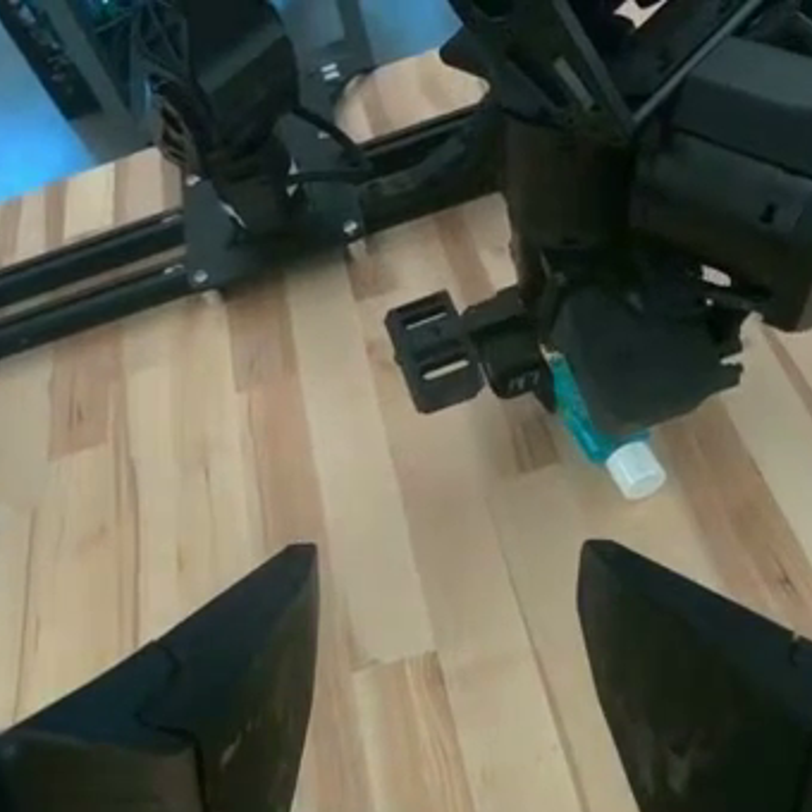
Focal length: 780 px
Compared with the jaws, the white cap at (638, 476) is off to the right.
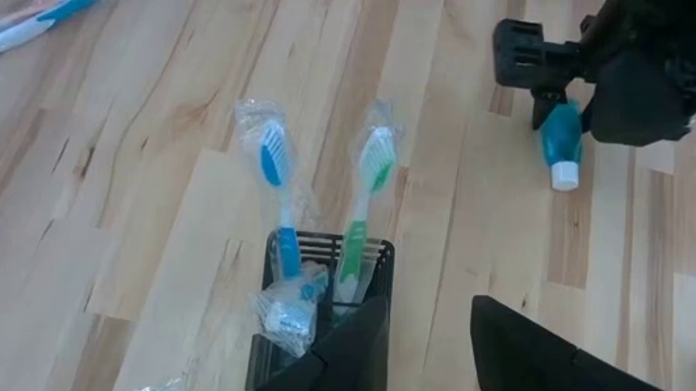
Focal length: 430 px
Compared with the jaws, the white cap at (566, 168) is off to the right.
